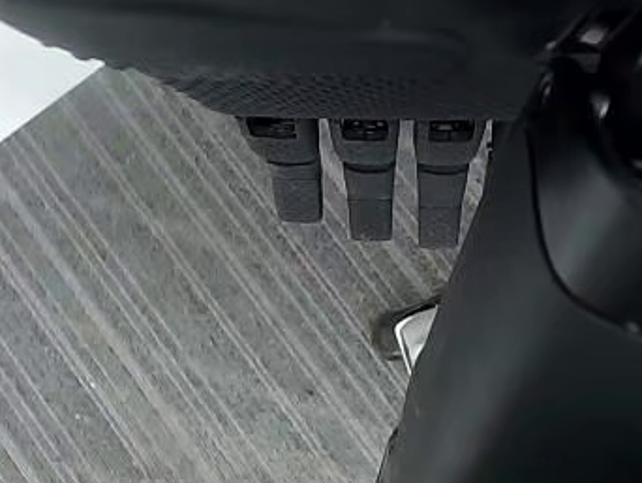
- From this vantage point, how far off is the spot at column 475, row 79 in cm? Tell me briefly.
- About 6.9cm.
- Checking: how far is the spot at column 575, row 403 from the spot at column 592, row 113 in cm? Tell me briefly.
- Somewhere around 3.3cm.
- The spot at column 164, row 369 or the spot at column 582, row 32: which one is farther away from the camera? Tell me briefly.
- The spot at column 164, row 369, by depth.
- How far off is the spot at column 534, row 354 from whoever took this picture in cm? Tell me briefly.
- The spot at column 534, row 354 sits about 6.3cm away.
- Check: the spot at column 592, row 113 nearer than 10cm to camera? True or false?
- true
